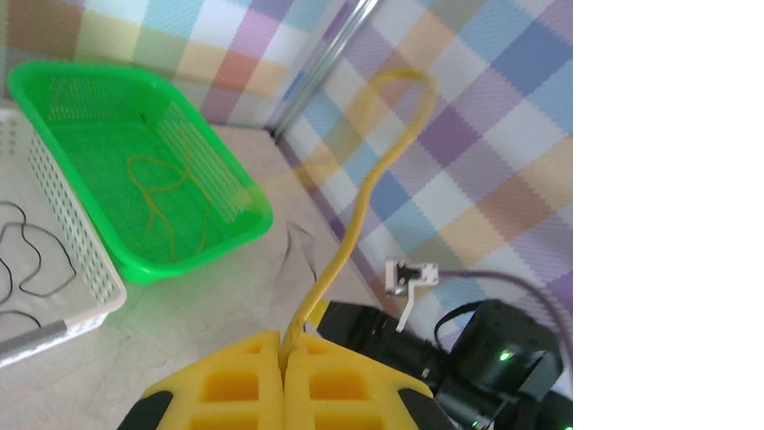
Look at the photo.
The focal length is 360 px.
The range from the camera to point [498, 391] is 29.8 cm.
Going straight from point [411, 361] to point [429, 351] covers 2.0 cm.
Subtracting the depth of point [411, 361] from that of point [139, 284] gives 13.5 cm.
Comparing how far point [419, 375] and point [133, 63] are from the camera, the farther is point [133, 63].
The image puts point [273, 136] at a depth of 97.4 cm.
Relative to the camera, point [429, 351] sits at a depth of 34.5 cm.
